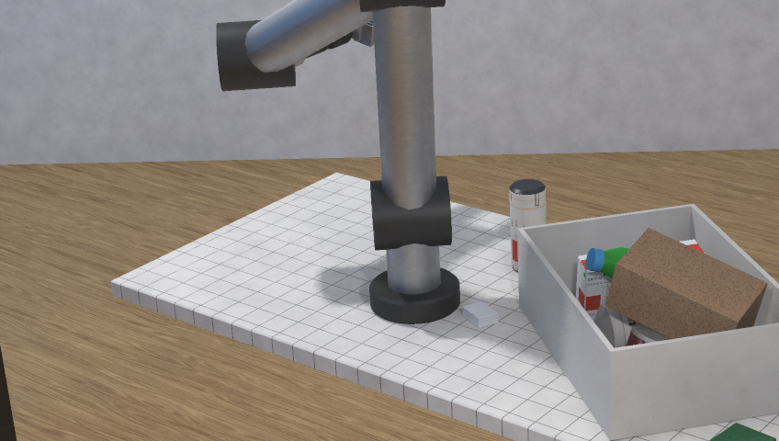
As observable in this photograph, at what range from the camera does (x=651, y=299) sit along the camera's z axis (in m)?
1.913

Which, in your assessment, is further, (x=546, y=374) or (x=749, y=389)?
(x=546, y=374)

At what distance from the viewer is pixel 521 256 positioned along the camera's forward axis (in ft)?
7.087

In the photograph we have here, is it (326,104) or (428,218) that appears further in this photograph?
(326,104)

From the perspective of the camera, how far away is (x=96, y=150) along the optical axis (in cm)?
505.4

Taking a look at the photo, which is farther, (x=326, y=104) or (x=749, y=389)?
(x=326, y=104)

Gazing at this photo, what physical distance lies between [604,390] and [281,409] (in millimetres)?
1767

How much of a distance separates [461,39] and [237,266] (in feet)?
8.320

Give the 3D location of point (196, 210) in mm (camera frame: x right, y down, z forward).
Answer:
(-577, -29, 4650)

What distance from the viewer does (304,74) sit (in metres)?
4.891

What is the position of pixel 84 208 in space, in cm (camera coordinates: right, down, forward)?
(-92.5, -3.8, 471.8)

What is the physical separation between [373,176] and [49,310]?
1186 millimetres

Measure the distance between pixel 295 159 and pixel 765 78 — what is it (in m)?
1.492

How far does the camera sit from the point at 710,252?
214.9 centimetres

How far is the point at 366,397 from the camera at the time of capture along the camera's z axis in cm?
356.8

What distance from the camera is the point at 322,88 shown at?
4.904m

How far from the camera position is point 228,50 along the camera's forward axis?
2.206m
